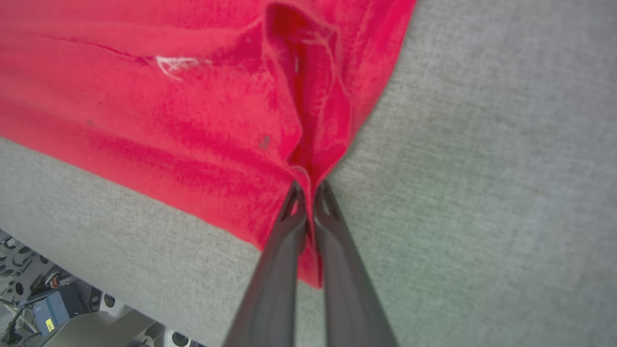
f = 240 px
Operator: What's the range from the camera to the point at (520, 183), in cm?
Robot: The point at (520, 183) is at a depth of 8.5 cm.
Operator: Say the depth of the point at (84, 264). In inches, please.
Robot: The camera sees the point at (84, 264) at a depth of 5.5 in.
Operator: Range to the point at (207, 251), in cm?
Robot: The range from the camera to the point at (207, 251) is 11.4 cm.
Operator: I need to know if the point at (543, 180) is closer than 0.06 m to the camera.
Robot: no
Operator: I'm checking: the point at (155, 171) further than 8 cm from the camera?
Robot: yes
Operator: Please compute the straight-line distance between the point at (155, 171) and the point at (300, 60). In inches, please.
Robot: A straight line from the point at (155, 171) to the point at (300, 60) would be 3.4 in long.
